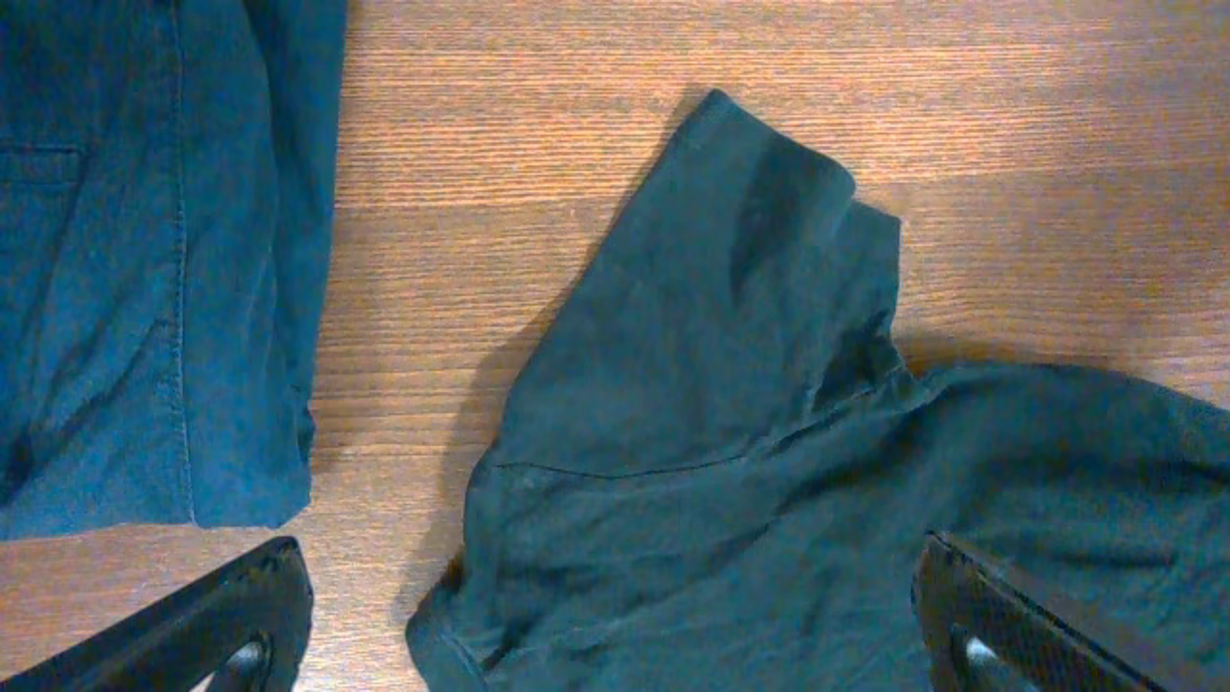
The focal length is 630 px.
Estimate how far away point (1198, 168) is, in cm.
29.1
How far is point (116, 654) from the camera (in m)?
0.06
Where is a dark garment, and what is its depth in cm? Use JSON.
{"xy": [727, 462], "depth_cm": 26.9}
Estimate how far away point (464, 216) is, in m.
0.26
